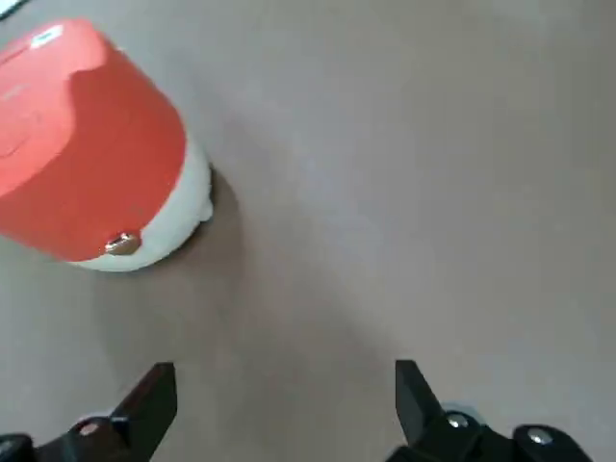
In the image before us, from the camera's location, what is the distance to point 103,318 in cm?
38.6

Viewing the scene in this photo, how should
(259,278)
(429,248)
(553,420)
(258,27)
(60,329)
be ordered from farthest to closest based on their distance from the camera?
(258,27) > (60,329) > (259,278) > (429,248) > (553,420)

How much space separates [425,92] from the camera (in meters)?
0.367

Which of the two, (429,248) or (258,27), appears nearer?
(429,248)

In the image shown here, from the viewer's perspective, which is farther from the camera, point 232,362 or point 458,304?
point 232,362

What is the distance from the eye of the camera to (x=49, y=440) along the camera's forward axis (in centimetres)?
35.1

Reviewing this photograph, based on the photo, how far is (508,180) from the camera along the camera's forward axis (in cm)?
30.6

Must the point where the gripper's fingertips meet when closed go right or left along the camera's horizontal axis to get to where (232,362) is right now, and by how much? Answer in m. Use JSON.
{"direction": "left", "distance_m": 0.058}

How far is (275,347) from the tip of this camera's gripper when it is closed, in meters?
0.165

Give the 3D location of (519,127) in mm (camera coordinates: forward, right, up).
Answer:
(321, 182, 91)

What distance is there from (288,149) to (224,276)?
148mm

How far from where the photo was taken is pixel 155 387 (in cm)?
12.2

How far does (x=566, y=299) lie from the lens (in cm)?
26.1

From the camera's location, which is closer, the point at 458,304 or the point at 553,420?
the point at 553,420

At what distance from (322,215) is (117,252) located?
7.11 inches

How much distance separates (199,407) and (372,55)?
392 mm

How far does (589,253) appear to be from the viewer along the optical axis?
0.876 ft

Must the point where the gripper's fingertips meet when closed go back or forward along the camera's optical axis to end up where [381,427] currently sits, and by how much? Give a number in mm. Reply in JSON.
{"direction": "forward", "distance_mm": 109}

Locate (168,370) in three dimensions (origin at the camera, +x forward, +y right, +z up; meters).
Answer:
(0.136, -0.052, -0.051)

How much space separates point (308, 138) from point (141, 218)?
7.24 inches

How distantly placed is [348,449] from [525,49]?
0.382m

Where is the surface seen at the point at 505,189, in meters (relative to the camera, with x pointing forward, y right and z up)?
(0.304, 0.161, 0.036)

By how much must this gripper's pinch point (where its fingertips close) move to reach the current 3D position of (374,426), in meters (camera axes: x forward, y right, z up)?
(0.111, 0.056, -0.085)

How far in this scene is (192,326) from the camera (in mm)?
348

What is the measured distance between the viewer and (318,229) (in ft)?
1.135

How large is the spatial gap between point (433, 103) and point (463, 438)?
332mm

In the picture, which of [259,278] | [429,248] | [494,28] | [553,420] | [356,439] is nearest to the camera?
[553,420]
